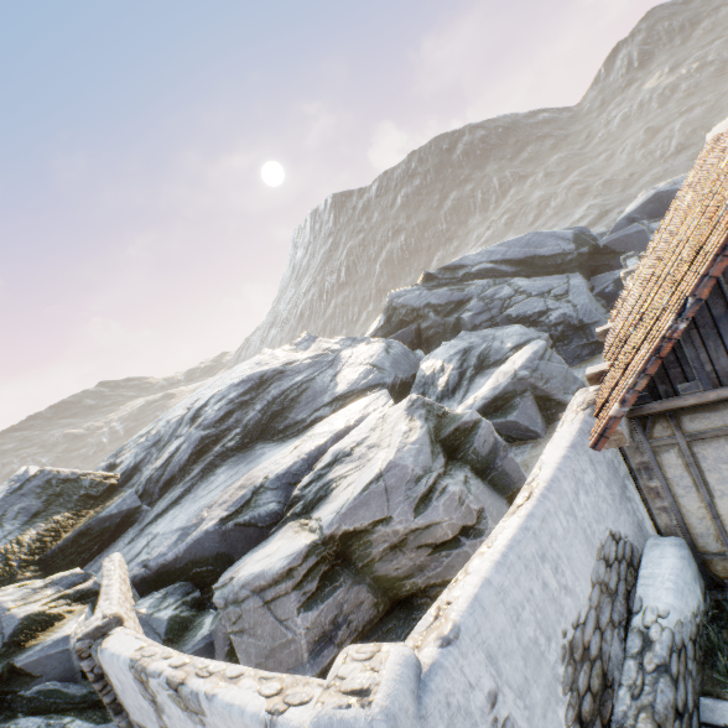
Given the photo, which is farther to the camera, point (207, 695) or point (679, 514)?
point (679, 514)

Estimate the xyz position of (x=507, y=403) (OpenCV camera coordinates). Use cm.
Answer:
(483, 135, 1354)

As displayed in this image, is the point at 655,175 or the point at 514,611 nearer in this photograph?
the point at 514,611

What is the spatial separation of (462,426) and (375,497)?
9.99 ft

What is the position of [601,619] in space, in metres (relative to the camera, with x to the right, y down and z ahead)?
(2.73, 2.95, 4.56)

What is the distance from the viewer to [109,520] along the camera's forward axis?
13.6 metres

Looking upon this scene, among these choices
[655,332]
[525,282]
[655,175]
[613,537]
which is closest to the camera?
[655,332]

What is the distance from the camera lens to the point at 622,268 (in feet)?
72.7

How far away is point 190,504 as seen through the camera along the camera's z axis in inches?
516

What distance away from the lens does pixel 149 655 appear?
16.6 feet

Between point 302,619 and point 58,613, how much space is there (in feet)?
20.1

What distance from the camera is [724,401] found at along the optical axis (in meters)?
4.90

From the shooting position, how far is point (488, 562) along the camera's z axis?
378cm

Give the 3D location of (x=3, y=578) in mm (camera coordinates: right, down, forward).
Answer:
(-10639, 6341, 11234)

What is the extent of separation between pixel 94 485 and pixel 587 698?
1796 centimetres

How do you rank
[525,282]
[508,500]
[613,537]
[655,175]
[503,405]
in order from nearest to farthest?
[613,537]
[508,500]
[503,405]
[525,282]
[655,175]

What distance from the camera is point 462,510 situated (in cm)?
735

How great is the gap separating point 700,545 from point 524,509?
319 cm

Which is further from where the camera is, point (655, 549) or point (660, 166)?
point (660, 166)

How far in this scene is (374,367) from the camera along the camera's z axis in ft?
56.7

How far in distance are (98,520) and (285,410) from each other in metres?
7.75

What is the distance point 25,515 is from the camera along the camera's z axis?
13168 millimetres

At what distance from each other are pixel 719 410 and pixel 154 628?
1125 centimetres
